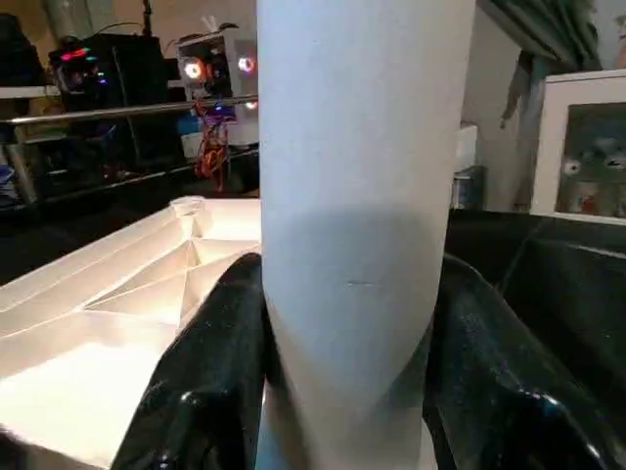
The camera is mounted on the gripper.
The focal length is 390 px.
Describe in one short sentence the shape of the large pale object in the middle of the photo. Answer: It is a long, upright cylinder.
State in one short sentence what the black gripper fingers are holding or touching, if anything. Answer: The fingers are on either side of a smooth whitish cylinder and appear to be gripping it.
Depth estimate for the spot at pixel (394, 287), please. Answer: Approximately 8.0 cm.
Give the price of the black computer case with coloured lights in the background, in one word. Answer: Unknown
How far is the spot at pixel (303, 117) from me, looking through this camera? Answer: Approximately 7.2 cm.
